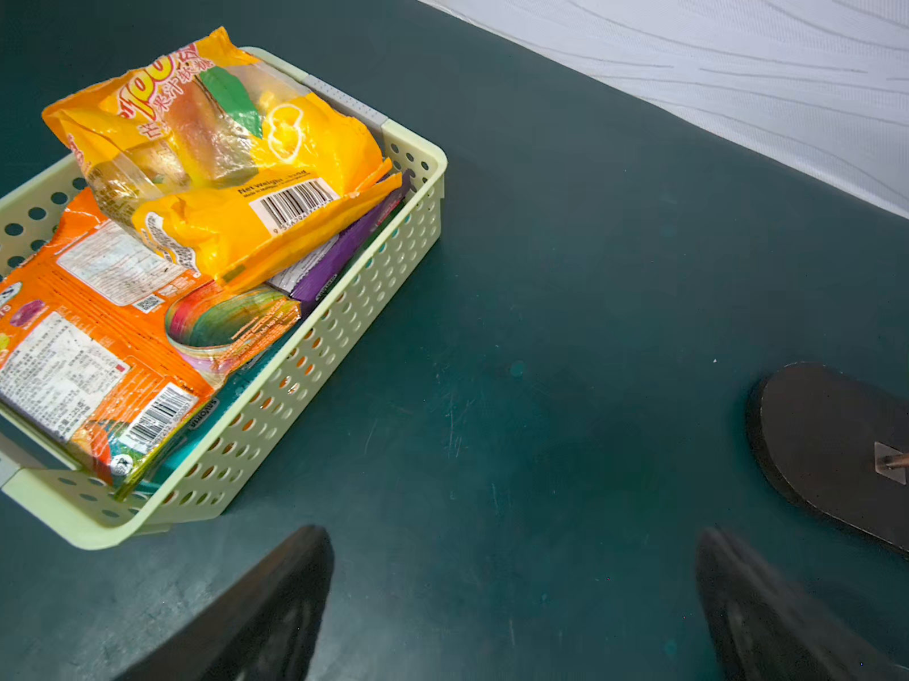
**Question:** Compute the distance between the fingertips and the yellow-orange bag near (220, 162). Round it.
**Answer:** 11 inches.

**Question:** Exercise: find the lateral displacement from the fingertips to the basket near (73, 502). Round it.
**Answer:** Left 8 inches.

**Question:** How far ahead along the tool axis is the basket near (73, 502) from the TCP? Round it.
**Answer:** 3 inches.

